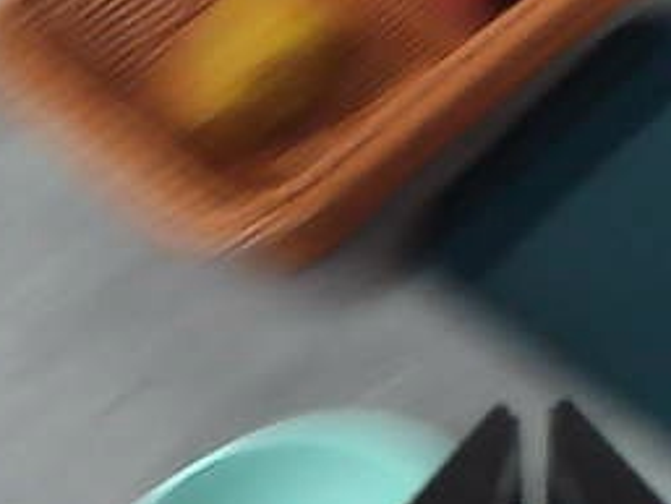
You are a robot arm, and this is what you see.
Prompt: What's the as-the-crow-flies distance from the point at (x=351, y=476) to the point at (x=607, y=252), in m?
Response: It's about 0.138 meters.

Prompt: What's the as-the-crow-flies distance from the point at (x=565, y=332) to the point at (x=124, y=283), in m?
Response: It's about 0.175 meters.

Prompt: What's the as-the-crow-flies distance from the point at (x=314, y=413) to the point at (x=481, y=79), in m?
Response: It's about 0.137 meters.

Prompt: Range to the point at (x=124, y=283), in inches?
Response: Estimated at 18.8 inches.

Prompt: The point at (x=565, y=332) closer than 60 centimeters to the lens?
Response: Yes

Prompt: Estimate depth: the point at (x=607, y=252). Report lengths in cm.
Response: Somewhere near 42.6 centimeters.

